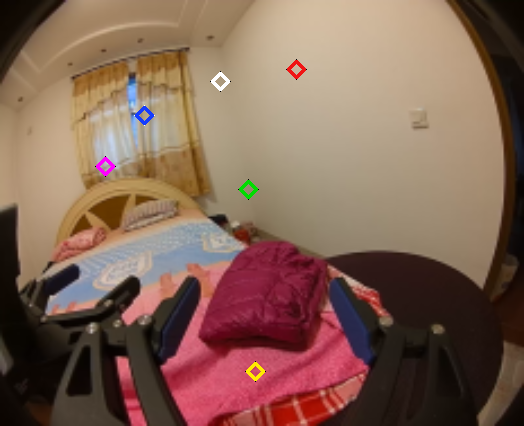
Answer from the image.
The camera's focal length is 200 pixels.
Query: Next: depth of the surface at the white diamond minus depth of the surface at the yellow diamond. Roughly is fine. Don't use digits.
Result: One hundred sixty-six centimetres
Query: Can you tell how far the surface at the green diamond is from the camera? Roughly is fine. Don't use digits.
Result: Two hundred thirty-three centimetres
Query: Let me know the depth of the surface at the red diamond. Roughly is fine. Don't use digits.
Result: One hundred eleven centimetres
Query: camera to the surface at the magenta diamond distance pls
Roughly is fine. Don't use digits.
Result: One hundred fifty-four centimetres
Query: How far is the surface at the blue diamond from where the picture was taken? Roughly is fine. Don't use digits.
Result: One hundred sixty-two centimetres
